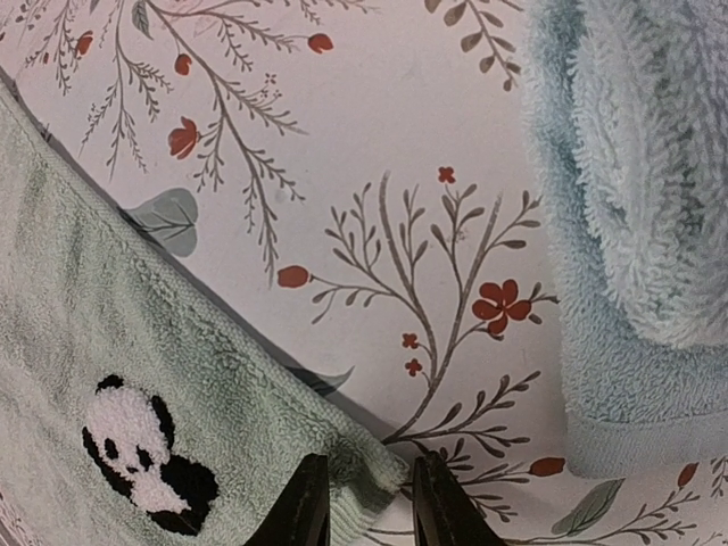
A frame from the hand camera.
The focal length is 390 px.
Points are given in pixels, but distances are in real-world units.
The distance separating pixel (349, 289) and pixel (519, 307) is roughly 0.040 m.
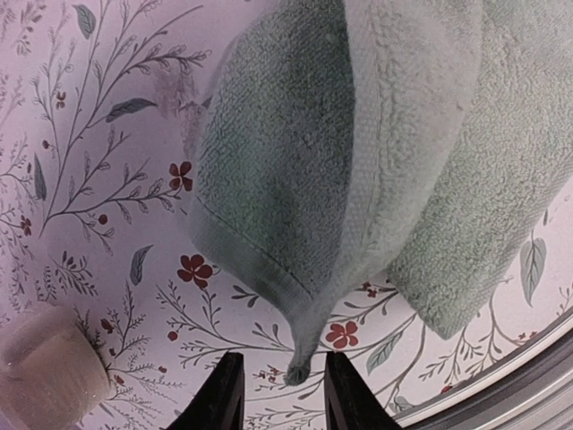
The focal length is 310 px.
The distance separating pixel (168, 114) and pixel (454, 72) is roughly 0.115 m.
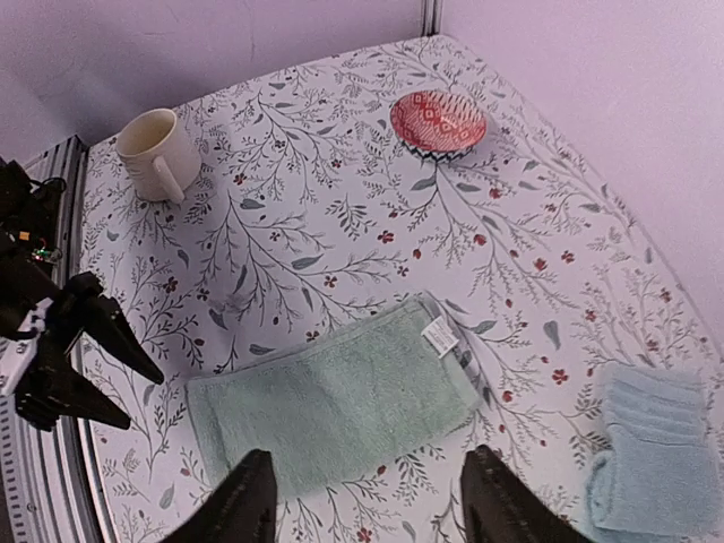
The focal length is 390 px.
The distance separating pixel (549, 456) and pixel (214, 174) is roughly 0.510 m.
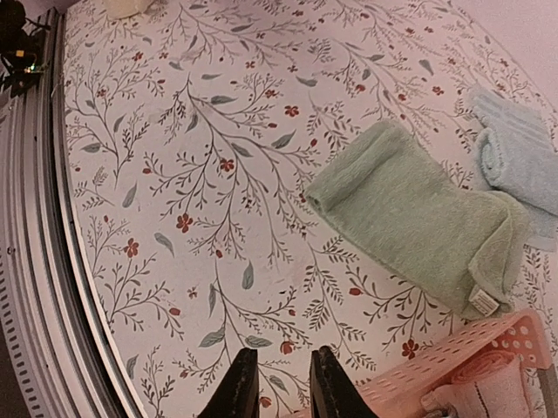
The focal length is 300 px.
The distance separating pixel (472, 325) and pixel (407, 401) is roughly 0.095 m.
